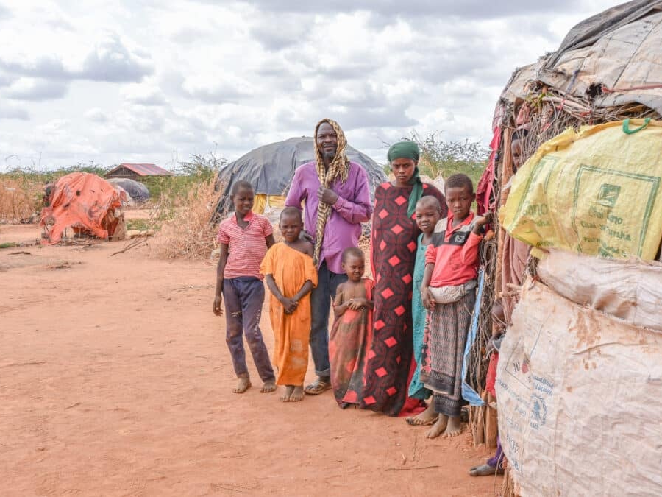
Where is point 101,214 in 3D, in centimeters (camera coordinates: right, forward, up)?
(-554, 1517, 82)

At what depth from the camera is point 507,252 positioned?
10.4 ft

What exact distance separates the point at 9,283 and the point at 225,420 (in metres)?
7.06

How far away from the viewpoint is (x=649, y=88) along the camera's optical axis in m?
2.16

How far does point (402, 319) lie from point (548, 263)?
1.74 meters

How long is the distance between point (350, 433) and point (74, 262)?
960cm

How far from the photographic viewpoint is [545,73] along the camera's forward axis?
2.72 metres

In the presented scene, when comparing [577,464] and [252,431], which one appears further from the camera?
[252,431]

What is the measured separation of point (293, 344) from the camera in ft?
14.6

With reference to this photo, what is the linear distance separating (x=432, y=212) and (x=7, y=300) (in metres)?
6.91

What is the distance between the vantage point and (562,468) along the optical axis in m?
2.21

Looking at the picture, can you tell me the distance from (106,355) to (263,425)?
2441 mm

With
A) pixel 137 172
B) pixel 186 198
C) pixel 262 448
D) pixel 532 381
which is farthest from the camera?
pixel 137 172

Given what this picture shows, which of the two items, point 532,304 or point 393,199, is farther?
point 393,199

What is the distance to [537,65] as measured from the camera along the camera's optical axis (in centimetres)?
314

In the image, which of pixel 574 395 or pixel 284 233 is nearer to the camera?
pixel 574 395

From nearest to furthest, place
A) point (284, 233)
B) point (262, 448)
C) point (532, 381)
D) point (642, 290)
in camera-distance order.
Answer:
point (642, 290), point (532, 381), point (262, 448), point (284, 233)

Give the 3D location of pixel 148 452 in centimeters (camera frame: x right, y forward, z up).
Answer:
(-107, 368, -119)

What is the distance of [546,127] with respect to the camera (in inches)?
107

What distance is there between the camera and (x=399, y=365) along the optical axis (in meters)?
4.15

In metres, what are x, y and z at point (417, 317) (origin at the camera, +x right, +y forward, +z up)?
(0.54, 3.96, -0.43)

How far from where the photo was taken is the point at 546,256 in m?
2.50

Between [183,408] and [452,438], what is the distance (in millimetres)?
1894
